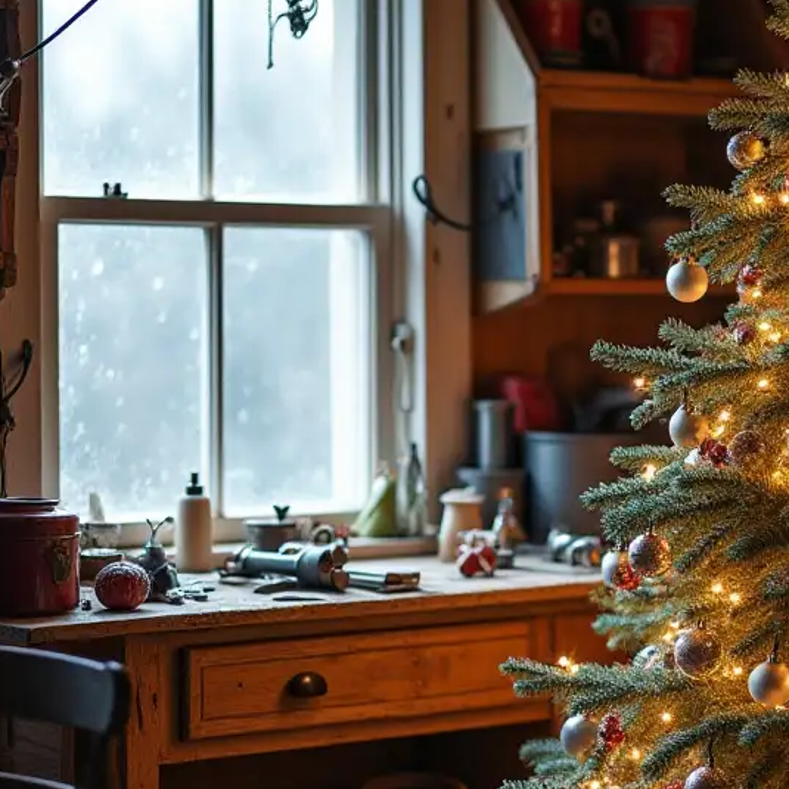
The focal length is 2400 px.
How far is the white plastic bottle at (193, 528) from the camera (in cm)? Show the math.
Edges: (194, 472), (193, 572)
Real span: about 19.9 cm
Span in pixels = sqrt((194 - 193)^2 + (572 - 472)^2) = 100 px
Depth = focal length * real span / span in pixels = 2400 * 19.9 / 100 = 477.6 cm
